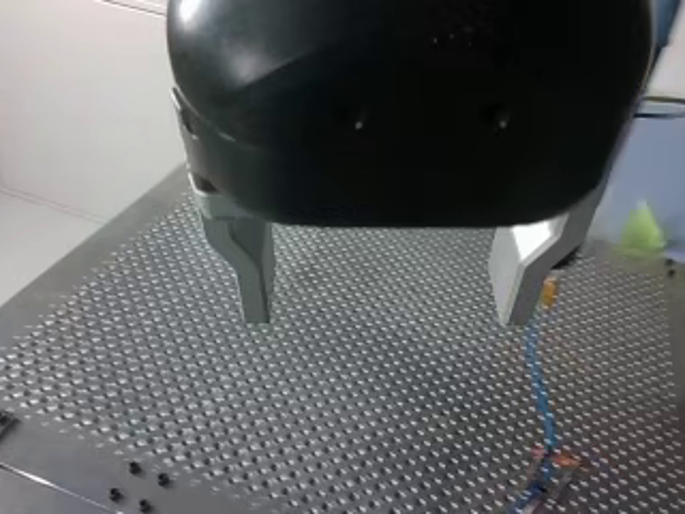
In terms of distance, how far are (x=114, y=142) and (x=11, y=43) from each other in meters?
0.371

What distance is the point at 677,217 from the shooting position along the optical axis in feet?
3.605

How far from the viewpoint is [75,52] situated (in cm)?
175.8

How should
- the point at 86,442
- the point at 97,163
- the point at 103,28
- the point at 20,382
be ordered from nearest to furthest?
the point at 86,442
the point at 20,382
the point at 103,28
the point at 97,163

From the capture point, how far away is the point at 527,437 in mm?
694

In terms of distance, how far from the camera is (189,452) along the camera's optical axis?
618 millimetres

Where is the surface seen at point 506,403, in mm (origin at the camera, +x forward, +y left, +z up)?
(731, -185, -166)

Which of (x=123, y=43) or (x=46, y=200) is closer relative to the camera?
(x=123, y=43)

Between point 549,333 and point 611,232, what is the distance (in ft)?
1.080

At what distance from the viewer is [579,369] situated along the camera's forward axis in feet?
2.610

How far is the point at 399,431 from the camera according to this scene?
676mm

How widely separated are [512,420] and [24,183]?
6.139 feet

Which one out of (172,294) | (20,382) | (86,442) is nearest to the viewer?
(86,442)

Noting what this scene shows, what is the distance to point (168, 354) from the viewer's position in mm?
719

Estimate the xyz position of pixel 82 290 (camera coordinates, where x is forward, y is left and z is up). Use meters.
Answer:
(0.784, 0.314, -0.040)

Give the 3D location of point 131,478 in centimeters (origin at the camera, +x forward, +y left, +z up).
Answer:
(58.6, 19.2, -20.2)

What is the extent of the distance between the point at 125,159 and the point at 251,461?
57.96 inches

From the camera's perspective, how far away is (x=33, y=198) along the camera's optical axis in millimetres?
2108

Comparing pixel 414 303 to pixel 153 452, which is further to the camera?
pixel 414 303

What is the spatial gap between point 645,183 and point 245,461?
86.4cm

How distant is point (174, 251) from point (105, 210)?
1.281 meters

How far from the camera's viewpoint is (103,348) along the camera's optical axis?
71.3 centimetres

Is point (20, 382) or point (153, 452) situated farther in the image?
point (20, 382)
